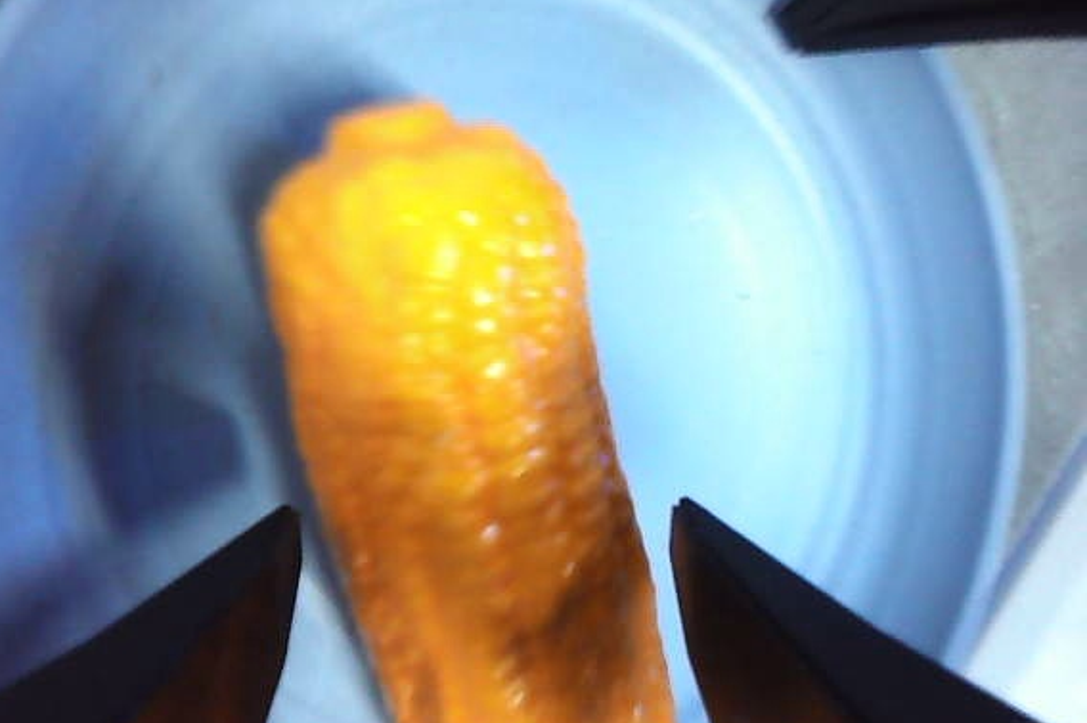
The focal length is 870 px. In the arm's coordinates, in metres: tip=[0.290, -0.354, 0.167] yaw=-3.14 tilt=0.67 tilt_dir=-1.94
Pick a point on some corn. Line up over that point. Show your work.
Corn: at (458, 471)
Going straight down, the gripper lands at: (487, 528)
Error right in the image ≈ -0.005 m
Error up in the image ≈ 0.009 m
Image right, in the arm's axes = (cos(yaw), sin(yaw)) = (cos(-3.14), sin(-3.14)) = (-1.000, -0.002)
Image up, in the arm's axes = (-sin(yaw), cos(yaw)) = (0.002, -1.000)
Move = error right × image right + error up × image up = -0.005 × (-1.000, -0.002) + 0.009 × (0.002, -1.000) = (0.005, -0.009) m
Goal = tip + move = (0.290, -0.354) + (0.005, -0.009) = (0.295, -0.363) m
Distance to move = √(0.005² + (-0.009)²) = 0.010 m
Lined up before moving (within 0.02 m)? 0.010 < 0.02, so yes
